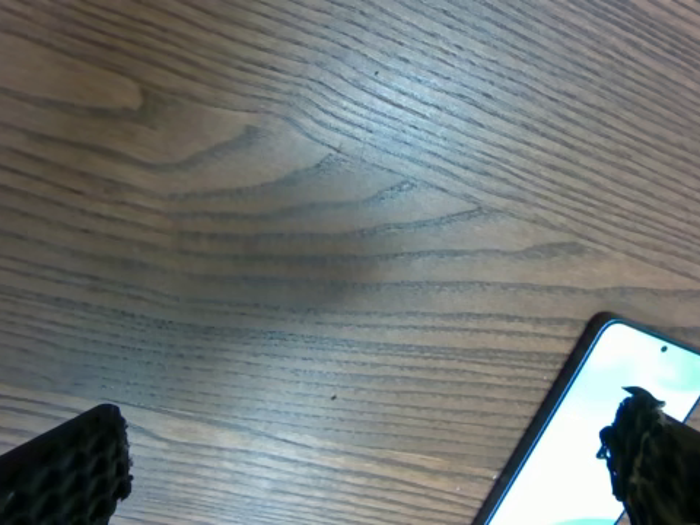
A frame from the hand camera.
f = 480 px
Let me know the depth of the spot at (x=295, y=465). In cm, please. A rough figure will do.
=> 22 cm
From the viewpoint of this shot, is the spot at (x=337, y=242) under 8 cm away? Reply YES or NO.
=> NO
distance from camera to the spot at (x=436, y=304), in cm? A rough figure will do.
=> 20 cm
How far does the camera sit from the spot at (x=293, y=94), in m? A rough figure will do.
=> 0.17 m
